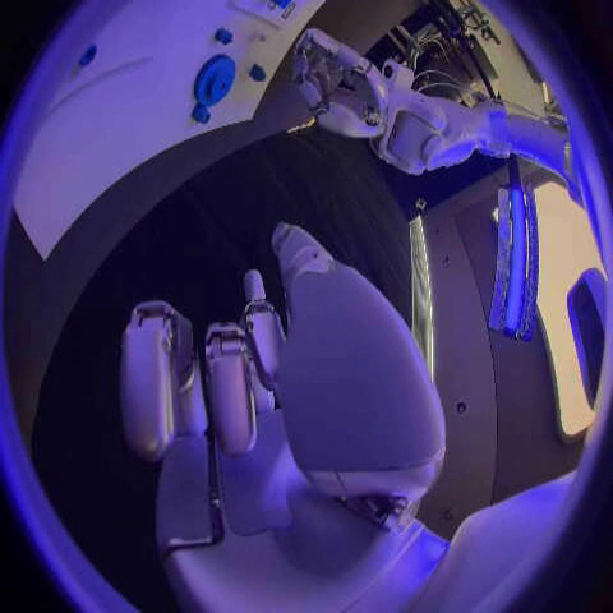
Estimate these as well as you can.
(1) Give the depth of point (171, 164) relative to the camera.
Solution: About 0.19 m.
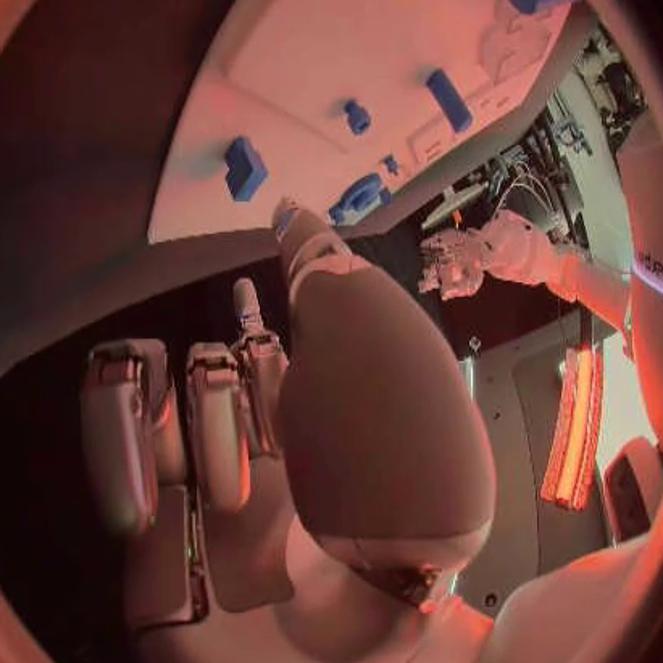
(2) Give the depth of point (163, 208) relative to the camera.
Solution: About 0.10 m.
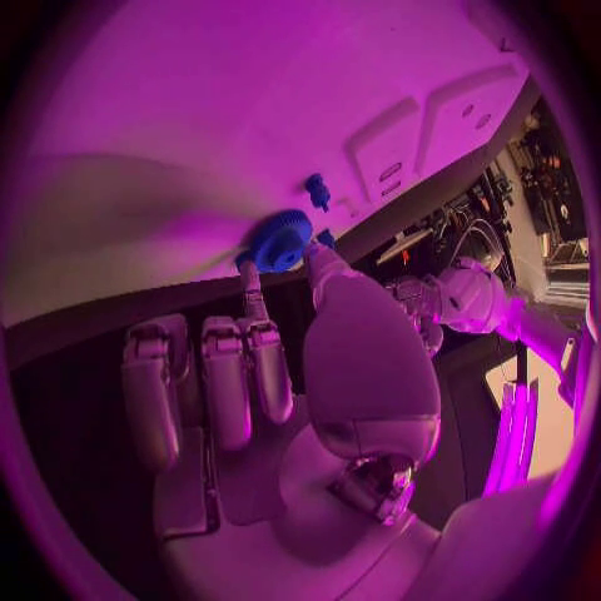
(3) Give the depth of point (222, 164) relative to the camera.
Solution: About 0.06 m.
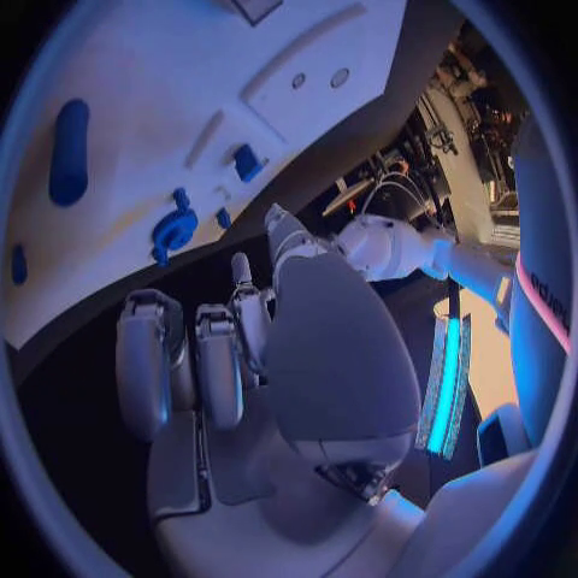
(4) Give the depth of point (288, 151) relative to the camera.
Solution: About 0.20 m.
